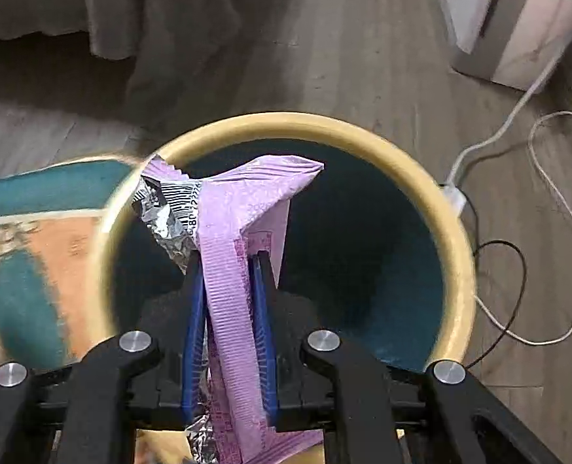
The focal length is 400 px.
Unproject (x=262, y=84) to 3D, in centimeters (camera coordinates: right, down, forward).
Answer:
(-4.0, -26.3, 68.8)

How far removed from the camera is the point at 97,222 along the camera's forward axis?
0.26 m

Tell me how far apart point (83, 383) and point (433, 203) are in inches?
10.20

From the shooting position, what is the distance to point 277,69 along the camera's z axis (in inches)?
27.85

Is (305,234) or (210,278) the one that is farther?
(305,234)

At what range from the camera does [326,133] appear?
0.996 ft

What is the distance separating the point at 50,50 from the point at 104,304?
762mm

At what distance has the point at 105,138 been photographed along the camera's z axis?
61.5 cm

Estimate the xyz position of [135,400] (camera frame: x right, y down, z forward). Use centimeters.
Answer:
(-2.7, 3.3, 6.8)

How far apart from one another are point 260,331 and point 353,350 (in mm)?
22

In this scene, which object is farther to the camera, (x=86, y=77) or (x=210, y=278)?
(x=86, y=77)

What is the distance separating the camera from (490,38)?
645 mm

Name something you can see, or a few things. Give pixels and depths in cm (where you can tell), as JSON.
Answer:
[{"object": "waste bin", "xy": [457, 258], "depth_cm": 25.8}, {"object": "white cable", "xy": [544, 174]}, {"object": "purple wrapper", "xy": [235, 265], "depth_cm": 10.6}]

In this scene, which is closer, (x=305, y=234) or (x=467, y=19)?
(x=305, y=234)

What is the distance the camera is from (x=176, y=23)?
538 mm

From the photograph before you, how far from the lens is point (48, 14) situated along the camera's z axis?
1.608 ft

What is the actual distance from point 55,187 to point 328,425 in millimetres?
302

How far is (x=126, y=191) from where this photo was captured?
26.9 cm
